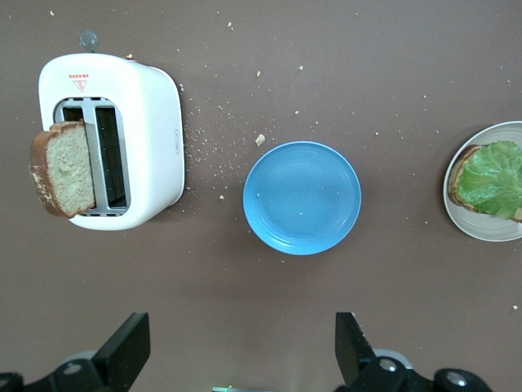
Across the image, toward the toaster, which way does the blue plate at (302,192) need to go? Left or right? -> Left
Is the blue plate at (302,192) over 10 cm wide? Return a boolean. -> True
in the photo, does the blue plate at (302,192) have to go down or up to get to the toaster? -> Up
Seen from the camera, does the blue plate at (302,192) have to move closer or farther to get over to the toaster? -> Closer
